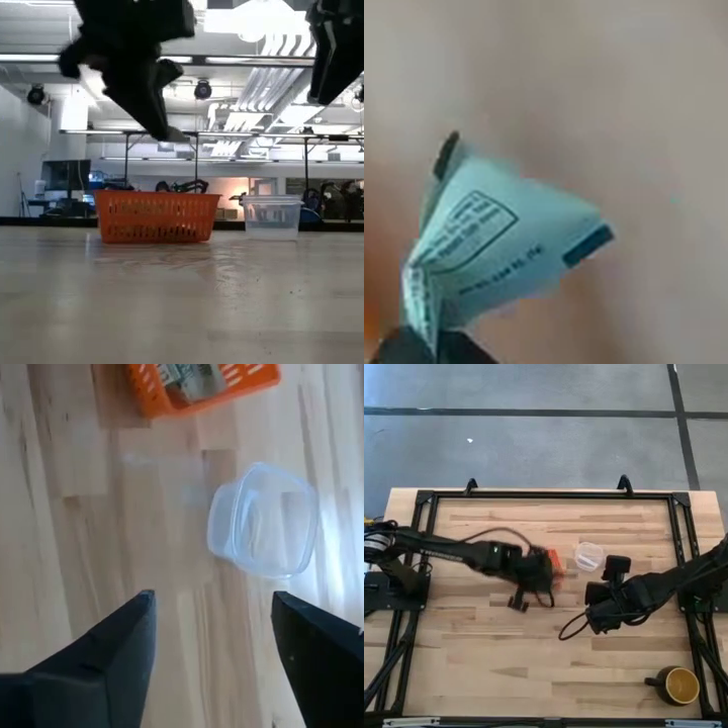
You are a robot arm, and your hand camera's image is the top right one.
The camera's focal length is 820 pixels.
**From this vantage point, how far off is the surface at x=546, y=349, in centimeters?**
21.1

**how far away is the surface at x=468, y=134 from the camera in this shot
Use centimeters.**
21.7

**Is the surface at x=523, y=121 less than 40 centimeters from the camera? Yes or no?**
Yes

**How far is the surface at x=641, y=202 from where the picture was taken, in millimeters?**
215

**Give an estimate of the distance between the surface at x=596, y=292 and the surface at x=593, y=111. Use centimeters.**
4.6

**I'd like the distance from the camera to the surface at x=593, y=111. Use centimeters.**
21.8

